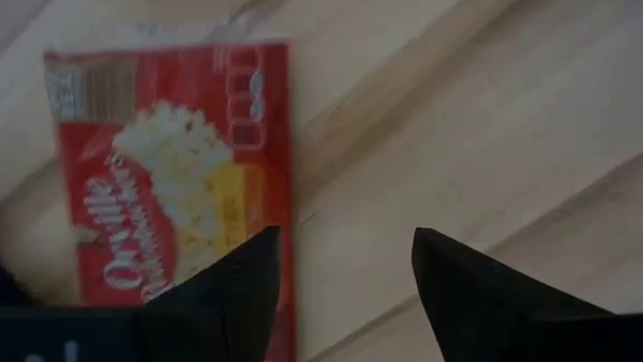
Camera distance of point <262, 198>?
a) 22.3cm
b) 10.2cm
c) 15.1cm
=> c
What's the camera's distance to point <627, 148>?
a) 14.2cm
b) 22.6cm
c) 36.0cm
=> a
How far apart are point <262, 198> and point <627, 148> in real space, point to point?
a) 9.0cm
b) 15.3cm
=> b
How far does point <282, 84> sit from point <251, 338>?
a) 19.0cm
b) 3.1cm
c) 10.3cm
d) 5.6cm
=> c
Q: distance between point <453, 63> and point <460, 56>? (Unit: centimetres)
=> 0.4cm.
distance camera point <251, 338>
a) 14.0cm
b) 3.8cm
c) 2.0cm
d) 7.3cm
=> d
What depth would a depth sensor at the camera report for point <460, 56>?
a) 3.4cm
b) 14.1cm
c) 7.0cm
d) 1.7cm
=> b
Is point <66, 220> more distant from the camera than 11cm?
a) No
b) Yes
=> b
